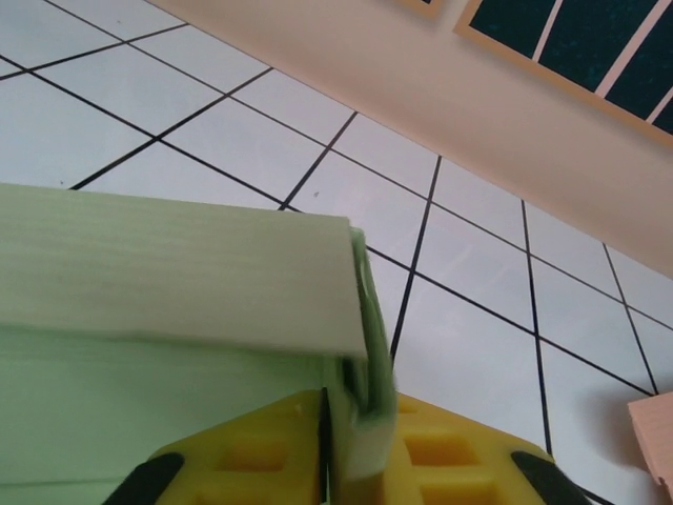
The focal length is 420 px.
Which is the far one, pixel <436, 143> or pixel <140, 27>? pixel <436, 143>
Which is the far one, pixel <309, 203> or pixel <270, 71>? pixel <270, 71>
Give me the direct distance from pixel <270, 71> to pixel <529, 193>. 30.9 centimetres
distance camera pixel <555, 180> 45.4 centimetres
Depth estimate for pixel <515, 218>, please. 40.4 centimetres
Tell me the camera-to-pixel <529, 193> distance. 45.9 centimetres
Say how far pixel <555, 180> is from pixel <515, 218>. 9.5 centimetres
